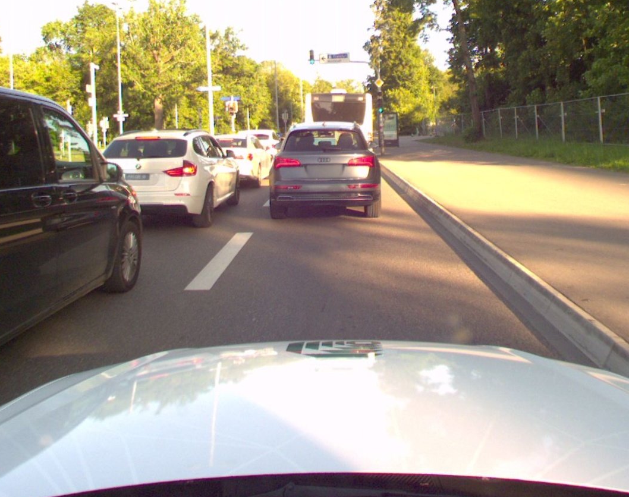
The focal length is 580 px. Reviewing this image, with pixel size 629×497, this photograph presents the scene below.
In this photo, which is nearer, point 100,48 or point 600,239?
point 600,239

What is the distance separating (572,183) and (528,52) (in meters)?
20.8

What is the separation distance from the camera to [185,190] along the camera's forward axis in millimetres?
8513

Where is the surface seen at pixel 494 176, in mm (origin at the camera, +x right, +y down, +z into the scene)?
(4394, -1730, 13965)

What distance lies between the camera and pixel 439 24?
36915 mm

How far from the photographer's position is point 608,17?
71.8 feet

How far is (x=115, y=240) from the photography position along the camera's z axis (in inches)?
210

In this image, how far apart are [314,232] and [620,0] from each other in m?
21.9

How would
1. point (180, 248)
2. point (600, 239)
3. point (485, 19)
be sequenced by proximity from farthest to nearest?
point (485, 19) → point (180, 248) → point (600, 239)

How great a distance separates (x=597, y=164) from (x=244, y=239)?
36.5ft

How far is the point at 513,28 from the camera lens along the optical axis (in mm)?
32525

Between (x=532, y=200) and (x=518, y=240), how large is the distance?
319 centimetres

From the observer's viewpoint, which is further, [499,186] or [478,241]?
[499,186]

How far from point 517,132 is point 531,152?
12.0 meters

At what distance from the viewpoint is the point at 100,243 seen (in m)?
4.99

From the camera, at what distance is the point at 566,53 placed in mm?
26807

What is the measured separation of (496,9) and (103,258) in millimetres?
36425

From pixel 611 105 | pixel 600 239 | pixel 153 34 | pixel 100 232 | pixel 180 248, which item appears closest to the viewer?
pixel 100 232

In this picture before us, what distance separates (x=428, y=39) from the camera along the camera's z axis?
119ft

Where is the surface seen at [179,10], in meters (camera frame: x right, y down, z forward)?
(-14.40, -24.64, 57.59)

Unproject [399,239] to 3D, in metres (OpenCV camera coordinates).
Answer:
(1.15, -0.15, 7.94)

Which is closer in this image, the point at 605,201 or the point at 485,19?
the point at 605,201

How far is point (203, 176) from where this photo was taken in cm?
887
